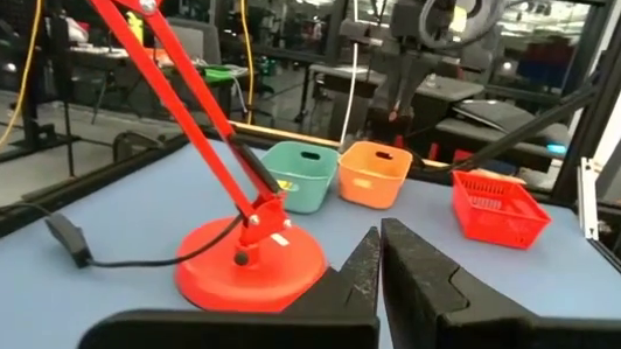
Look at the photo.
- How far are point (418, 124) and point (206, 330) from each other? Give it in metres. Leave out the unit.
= 1.062
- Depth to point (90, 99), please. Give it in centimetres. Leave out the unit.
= 342.2
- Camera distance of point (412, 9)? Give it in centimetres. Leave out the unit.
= 38.9
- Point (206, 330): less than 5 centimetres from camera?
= Yes
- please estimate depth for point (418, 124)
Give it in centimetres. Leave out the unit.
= 103.9
